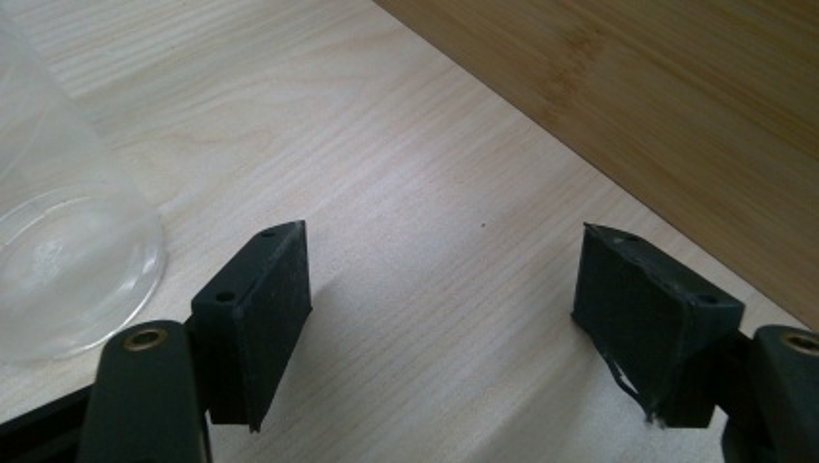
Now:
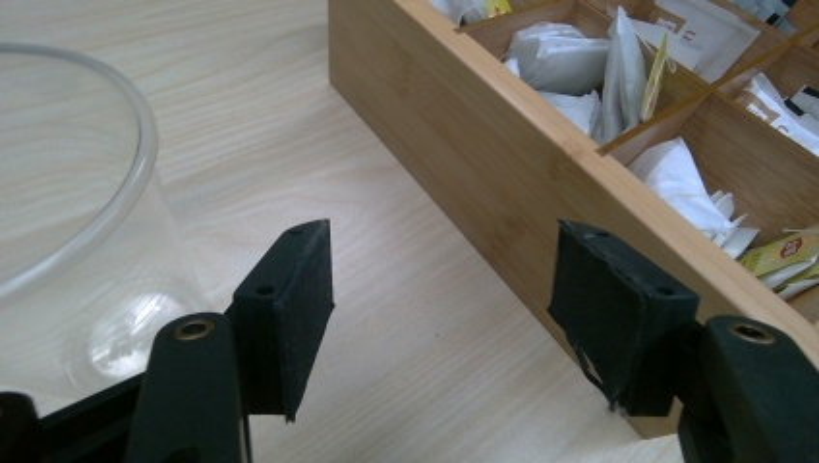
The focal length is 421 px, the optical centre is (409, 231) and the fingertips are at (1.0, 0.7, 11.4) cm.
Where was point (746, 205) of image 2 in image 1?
out of view
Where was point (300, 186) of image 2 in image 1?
[278, 67]
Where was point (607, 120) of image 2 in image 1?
out of view
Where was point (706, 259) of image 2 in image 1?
out of view
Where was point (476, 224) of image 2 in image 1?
[520, 70]
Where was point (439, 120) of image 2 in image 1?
out of view
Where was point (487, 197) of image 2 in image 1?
[535, 13]
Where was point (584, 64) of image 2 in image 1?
out of view
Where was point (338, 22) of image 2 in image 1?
out of view
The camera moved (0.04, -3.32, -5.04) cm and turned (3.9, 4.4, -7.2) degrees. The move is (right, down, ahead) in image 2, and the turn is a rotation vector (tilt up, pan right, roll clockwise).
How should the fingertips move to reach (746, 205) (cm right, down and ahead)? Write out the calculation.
Match in image 1: out of view, so can't triangulate
Depth ≈ 16.3 cm
Right of the camera ≈ 13.2 cm
Down from the camera ≈ -1.0 cm
Offset = (right, down, depth) − fingertips = (13.2, -1.0, 16.3) − (1.0, 0.7, 11.4) = (12.2, -1.7, 4.9) cm
Between the fingers? no
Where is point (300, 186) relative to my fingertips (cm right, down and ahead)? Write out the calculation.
Match in image 1: (278, 67)
Lens distortion: small
Corrected for the turn = (278, 67) rotated by (-3.9, -4.4, 7.2) degrees = (266, 79)
Parallax in y = 79 − 186 = -107 px
Pixels from centre = 79 − 231 = -152 px
Depth = (focal length × move down − pixels from centre × move ahead) ÷ parallax = (421 × (-3.32) − (-152) × (-5.04)) ÷ (-107) = (-1397.72 − 766.08) ÷ (-107) = -2163.8 ÷ (-107) = 20.2 cm
Right of the camera = (x − centre x) × depth ÷ focal length = (300 − 409) × 20.2 ÷ 421 = -5.2 cm
Down from the camera = (y − centre y) × depth ÷ focal length = (186 − 231) × 20.2 ÷ 421 = -2.2 cm
Offset = (right, down, depth) − fingertips = (-5.2, -2.2, 20.2) − (1.0, 0.7, 11.4) = (-6.2, -2.9, 8.8) cm
Between the fingers? no
